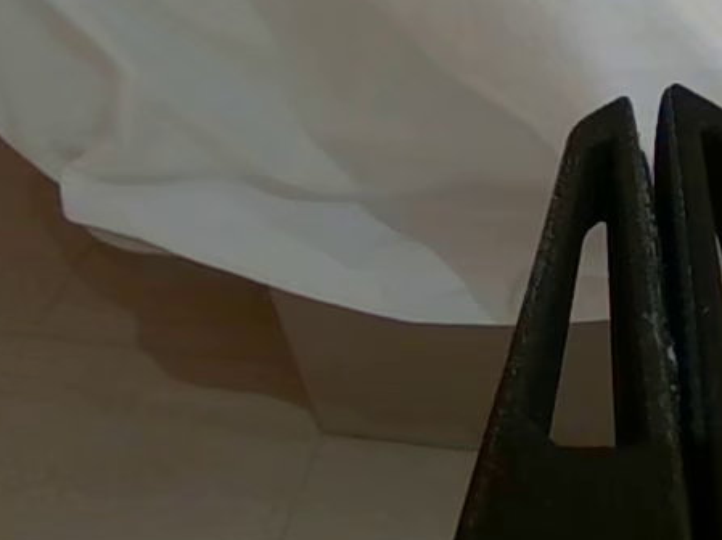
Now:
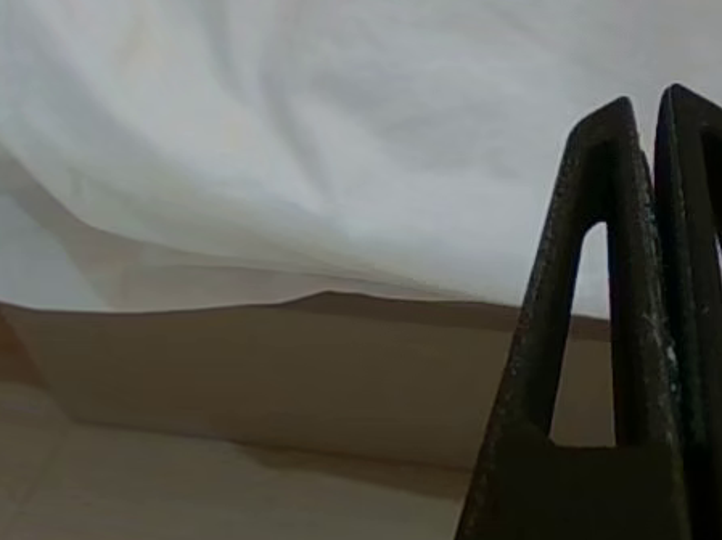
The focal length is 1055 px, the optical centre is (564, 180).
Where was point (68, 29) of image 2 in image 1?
[700, 32]
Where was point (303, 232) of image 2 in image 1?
out of view
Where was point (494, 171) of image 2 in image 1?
out of view
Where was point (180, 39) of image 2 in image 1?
out of view
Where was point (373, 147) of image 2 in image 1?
out of view
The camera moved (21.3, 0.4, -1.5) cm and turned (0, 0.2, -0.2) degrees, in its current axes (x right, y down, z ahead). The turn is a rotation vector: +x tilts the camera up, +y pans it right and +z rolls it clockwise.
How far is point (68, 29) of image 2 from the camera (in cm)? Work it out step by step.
Match in image 1: (700, 32)
Lens distortion: small
Corrected for the turn = (700, 32) rotated by (0, -0.2, 0.2) degrees = (697, 33)
Shift in x = 697 - 68 = 629 px
Pixels from centre = 697 - 564 = 133 px
Depth = (focal length * move right - pixels from centre * move ahead) / shift = (1055 * 21.3 - 133 * (-1.5)) / 629 = (22471.5 - (-199.5)) / 629 = 22671 / 629 = 36.0 cm
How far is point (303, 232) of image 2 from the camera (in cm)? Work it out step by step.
Match in image 1: out of view, so can't triangulate
Estimated depth ~ 36.0 cm
